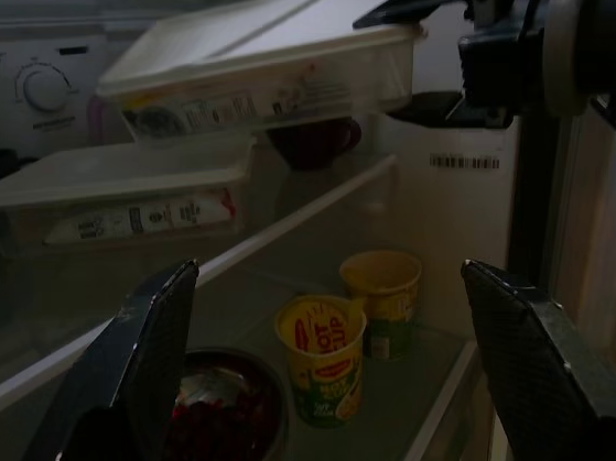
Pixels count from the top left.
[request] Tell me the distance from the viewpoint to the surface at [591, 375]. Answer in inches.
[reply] 2.7
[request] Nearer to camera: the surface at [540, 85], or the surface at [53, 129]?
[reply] surface at [540, 85]
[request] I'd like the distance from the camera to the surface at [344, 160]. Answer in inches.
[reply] 19.7
